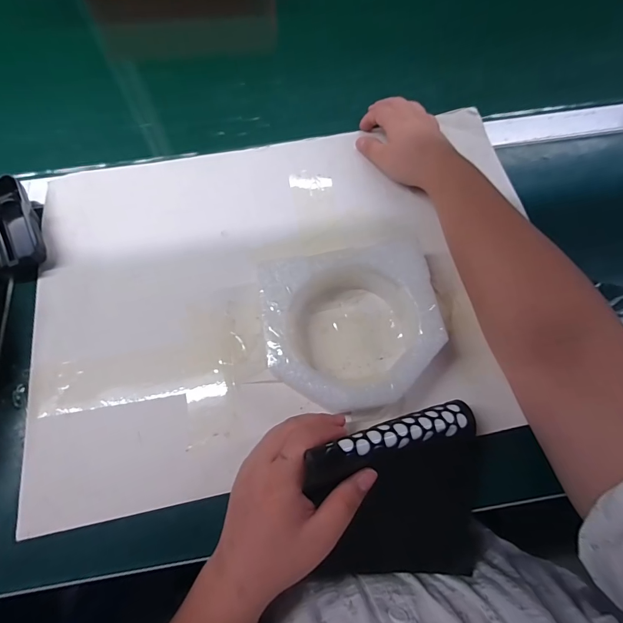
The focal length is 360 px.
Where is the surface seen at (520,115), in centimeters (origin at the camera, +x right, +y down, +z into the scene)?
(25.0, -23.5, 43.1)

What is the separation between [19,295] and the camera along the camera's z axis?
34.7 cm

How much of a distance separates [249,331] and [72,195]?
9.64 inches

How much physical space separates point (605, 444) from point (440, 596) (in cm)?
15.1

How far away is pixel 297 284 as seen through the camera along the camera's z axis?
306 millimetres

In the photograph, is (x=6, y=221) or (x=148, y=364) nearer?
(x=148, y=364)

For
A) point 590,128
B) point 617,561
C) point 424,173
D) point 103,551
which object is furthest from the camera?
point 590,128

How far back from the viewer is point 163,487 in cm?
28.5

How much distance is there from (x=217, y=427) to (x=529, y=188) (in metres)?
0.392

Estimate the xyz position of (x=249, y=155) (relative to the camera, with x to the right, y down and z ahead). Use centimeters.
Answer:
(-7.1, -17.7, 40.9)

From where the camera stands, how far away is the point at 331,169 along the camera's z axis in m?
0.397

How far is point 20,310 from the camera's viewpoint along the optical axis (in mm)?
341

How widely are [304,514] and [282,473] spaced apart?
0.030 meters

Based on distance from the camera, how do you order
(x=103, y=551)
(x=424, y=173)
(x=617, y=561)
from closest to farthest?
1. (x=617, y=561)
2. (x=103, y=551)
3. (x=424, y=173)

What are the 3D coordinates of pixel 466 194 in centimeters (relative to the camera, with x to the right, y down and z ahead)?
(13.9, -10.6, 32.5)

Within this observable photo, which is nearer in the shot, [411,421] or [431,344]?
[411,421]

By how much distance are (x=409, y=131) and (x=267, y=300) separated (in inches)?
8.37

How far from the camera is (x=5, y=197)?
38.1 centimetres

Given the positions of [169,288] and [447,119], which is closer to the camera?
[169,288]

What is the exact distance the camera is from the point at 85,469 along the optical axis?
11.43 inches

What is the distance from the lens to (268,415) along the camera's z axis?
304mm

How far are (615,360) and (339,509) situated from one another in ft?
0.688

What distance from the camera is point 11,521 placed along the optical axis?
0.276m
